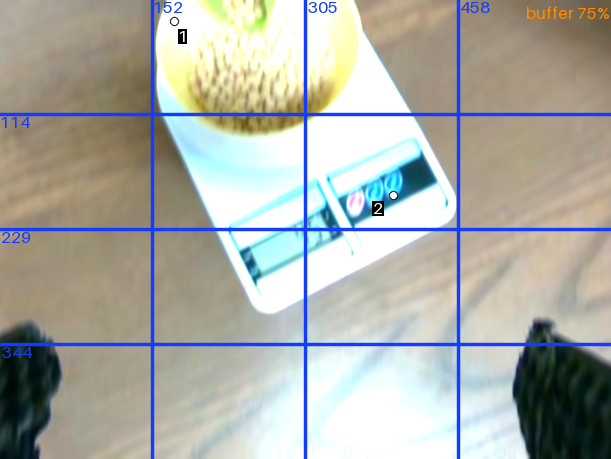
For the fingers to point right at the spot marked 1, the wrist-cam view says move up.
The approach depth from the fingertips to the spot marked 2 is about 22.2 cm.
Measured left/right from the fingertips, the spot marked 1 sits 7.0 cm left.
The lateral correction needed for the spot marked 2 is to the right.
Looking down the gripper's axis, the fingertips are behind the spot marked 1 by 23.9 cm.
